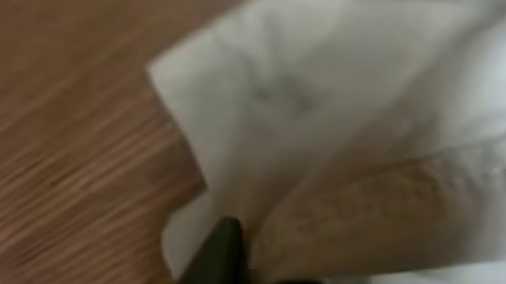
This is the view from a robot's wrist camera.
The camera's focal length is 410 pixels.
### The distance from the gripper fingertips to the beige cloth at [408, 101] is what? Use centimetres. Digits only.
6.8

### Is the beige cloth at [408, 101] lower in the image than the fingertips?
no

